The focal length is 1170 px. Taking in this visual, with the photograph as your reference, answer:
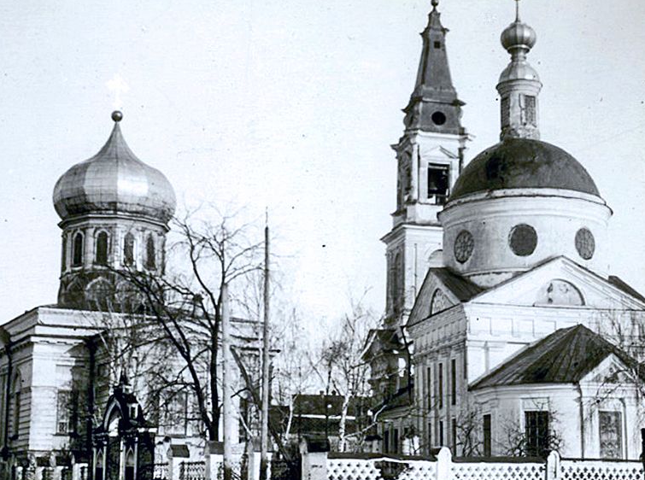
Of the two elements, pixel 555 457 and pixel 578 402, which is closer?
pixel 555 457

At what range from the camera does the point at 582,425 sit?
3533 cm

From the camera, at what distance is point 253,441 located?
105 feet

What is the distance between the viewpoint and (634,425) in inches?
1390

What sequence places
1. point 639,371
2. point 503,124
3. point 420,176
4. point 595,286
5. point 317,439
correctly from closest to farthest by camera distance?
point 317,439, point 639,371, point 595,286, point 503,124, point 420,176

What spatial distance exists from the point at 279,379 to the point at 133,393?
12225mm

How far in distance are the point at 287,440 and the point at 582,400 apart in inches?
396

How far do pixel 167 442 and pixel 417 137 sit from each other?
2898 cm

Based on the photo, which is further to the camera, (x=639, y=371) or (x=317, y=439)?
(x=639, y=371)

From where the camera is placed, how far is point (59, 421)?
50.1 m

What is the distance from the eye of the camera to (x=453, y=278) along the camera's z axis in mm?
44410

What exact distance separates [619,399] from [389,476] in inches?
456

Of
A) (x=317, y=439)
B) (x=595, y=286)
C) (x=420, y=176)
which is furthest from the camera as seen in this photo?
(x=420, y=176)

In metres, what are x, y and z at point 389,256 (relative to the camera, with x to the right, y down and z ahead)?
(3.67, 0.91, 63.72)

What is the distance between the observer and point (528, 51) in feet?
167

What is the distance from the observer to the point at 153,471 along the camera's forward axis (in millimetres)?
33561

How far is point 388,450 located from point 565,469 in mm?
22500

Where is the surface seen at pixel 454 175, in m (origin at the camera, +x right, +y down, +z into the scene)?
(6.94, -3.40, 61.91)

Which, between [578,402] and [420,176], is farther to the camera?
[420,176]

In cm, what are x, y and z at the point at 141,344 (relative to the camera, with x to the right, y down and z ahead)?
(-488, 282, 3164)

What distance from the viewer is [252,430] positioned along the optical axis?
44627 mm

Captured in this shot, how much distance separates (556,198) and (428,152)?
64.0 feet

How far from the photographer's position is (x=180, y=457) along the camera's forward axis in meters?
32.1
